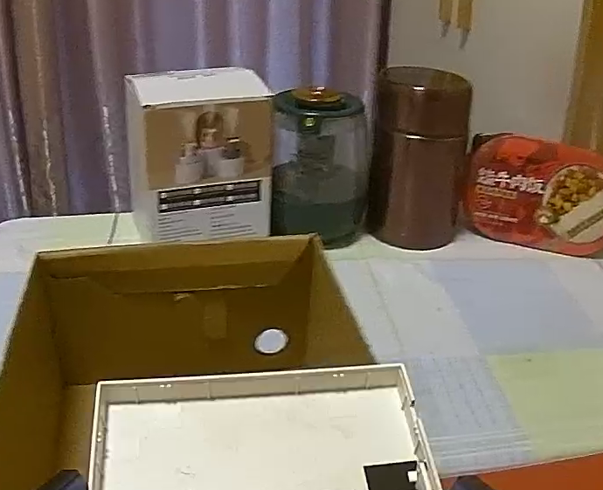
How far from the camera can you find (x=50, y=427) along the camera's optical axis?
433 mm

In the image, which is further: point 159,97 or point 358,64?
point 358,64

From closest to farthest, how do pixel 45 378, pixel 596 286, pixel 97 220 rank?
1. pixel 45 378
2. pixel 596 286
3. pixel 97 220

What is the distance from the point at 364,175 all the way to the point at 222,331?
0.304m

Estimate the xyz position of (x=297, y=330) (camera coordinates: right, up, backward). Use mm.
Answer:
(-3, -69, -527)

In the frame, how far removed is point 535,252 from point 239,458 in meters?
0.670

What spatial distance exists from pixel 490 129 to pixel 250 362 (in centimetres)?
71.1

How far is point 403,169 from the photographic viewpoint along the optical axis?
0.719 meters

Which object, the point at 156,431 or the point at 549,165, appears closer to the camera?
the point at 156,431

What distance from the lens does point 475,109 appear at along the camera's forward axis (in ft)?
3.673

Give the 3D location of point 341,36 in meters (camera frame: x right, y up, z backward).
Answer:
(0.101, 0.522, -1.575)

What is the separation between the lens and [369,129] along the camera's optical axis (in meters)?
0.741

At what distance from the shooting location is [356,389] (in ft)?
0.581

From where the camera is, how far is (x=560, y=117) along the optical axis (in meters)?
0.860

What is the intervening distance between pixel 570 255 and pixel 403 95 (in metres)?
0.283

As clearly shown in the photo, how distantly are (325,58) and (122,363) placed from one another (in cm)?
126.0

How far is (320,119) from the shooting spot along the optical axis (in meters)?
0.670

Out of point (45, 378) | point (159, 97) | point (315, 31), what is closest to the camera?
point (45, 378)

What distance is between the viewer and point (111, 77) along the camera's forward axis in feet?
4.813

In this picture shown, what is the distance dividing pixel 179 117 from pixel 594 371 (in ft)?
1.510

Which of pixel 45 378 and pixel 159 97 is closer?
pixel 45 378

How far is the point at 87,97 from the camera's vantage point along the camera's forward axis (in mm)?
1472

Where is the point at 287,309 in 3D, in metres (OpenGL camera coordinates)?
(-0.011, -0.051, -0.515)
